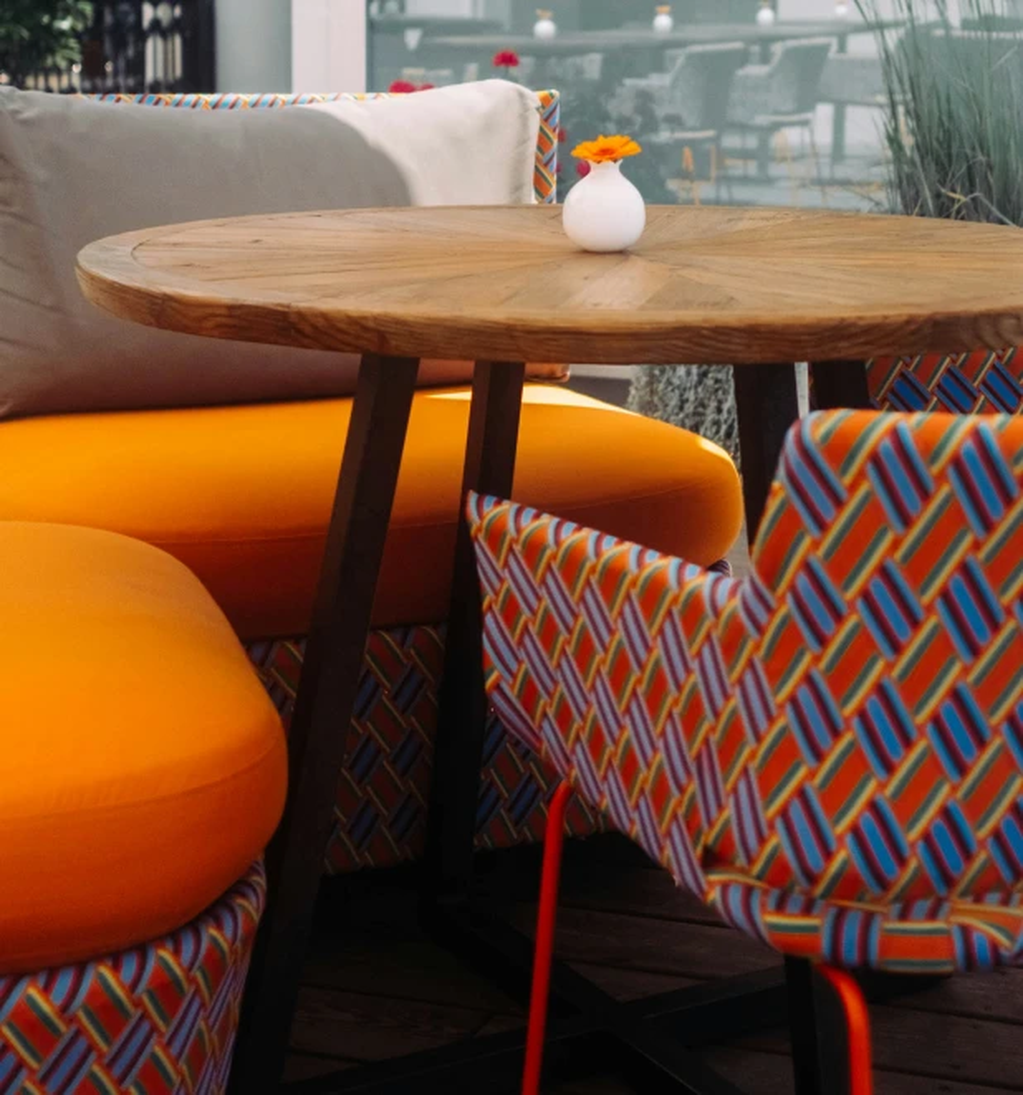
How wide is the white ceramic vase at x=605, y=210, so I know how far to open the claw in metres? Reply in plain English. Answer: The true width of the white ceramic vase at x=605, y=210 is 0.09m.
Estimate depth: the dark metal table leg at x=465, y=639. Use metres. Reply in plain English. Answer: The dark metal table leg at x=465, y=639 lies at roughly 2.86m from the camera.
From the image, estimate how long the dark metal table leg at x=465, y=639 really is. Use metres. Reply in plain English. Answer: The physical length of the dark metal table leg at x=465, y=639 comes to roughly 0.62m.
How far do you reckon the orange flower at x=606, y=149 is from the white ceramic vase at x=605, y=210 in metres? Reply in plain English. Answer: The segment joining the orange flower at x=606, y=149 and the white ceramic vase at x=605, y=210 has a length of 0.08m.
